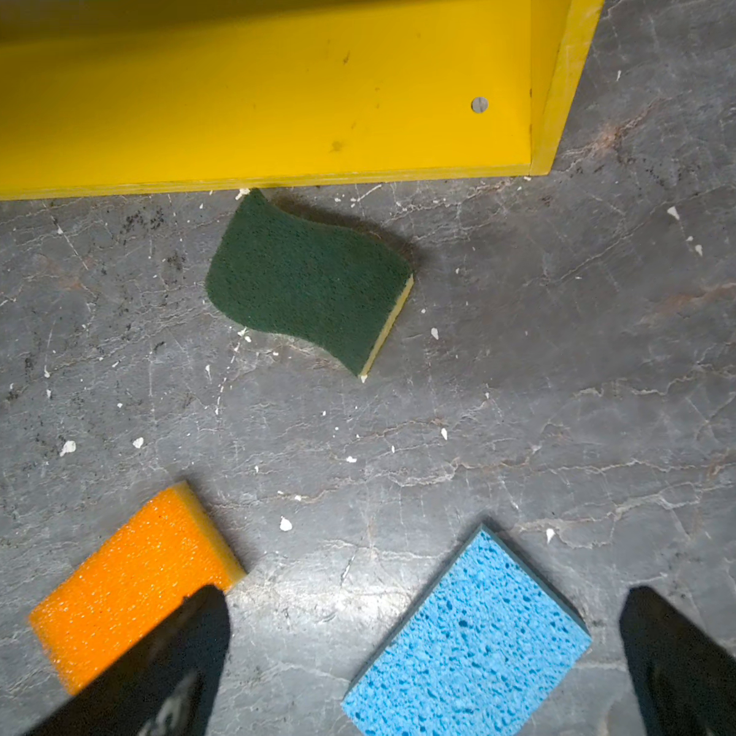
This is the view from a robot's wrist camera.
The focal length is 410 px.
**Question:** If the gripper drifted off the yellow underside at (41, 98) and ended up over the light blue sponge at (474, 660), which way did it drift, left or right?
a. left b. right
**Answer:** b

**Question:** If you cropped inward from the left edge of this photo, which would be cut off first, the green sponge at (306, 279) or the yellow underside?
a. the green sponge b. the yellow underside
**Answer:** b

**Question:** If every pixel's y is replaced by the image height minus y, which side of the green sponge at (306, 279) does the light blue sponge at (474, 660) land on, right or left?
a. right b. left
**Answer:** a

